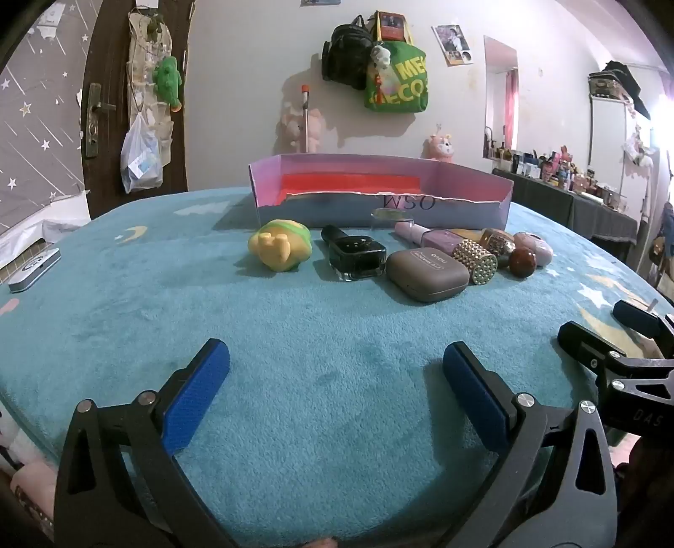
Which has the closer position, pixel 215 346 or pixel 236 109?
pixel 215 346

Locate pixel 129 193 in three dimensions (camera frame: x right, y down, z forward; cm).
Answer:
(-77.7, -28.6, 72.6)

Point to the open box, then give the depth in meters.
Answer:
[464, 210], 0.266 meters

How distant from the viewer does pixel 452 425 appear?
7.9cm

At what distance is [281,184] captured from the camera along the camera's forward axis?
1.427ft

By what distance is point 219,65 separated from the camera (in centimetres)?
97.0

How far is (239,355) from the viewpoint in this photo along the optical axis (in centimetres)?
11.2

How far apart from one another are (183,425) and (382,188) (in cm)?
46.0

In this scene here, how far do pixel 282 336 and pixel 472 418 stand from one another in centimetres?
9.5

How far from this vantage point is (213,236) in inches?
9.81

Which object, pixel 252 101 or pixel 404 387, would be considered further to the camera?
pixel 252 101

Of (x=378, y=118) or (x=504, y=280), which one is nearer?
(x=504, y=280)

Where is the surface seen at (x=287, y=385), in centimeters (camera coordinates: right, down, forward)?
(-2.0, 4.9, 9.9)

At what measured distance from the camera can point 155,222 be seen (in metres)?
0.304

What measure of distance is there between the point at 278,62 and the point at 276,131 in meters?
0.399

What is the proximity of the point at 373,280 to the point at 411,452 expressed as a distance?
0.120 meters

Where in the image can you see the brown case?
(426,273)

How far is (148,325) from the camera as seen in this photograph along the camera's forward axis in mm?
124

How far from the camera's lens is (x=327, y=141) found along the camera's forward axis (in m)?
1.245
